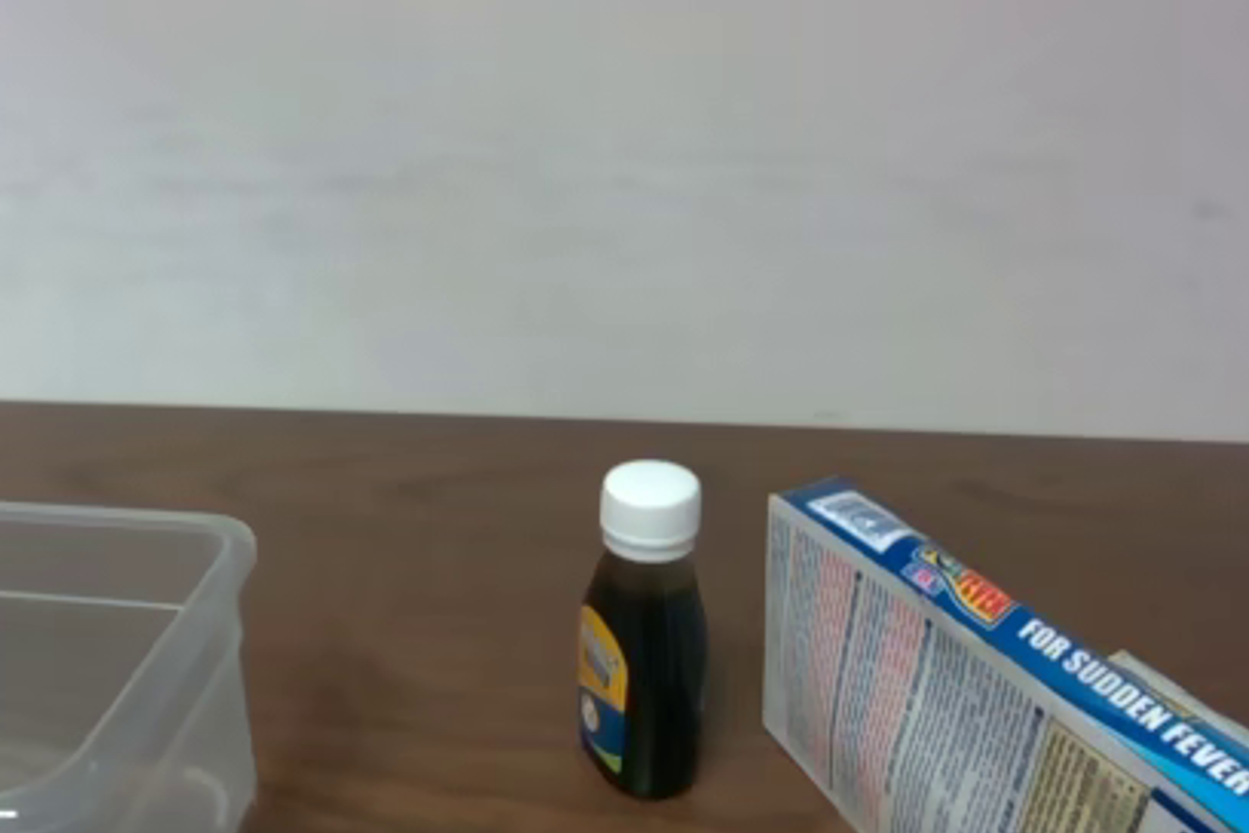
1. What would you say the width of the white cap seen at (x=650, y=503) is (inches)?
1.1 inches
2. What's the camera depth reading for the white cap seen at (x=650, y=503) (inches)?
11.4 inches
